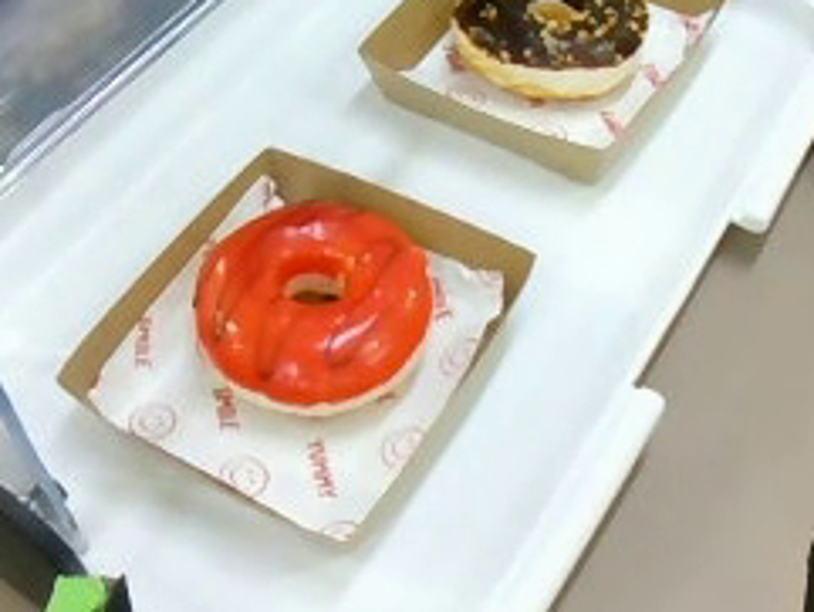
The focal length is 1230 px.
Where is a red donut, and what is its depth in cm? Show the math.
Position in the image: (315, 299)
Opposite edges: (197, 307), (430, 307)
Apparent size = 430 - 197 = 233 px
Real size ≈ 8.8 cm
Distance from the camera = focal length · real size / apparent size = 1230 · 8.8 / 233 = 46.5 cm
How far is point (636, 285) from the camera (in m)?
0.501
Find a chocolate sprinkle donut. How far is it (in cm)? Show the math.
Position in the image: (531, 11)
Opposite edges: (458, 4), (646, 22)
Apparent size = √((646 - 458)² + (22 - 4)²) = 189 px
Real size ≈ 9.2 cm
Distance from the camera = focal length · real size / apparent size = 1230 · 9.2 / 189 = 59.9 cm
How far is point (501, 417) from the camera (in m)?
0.463
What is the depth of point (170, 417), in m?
0.464
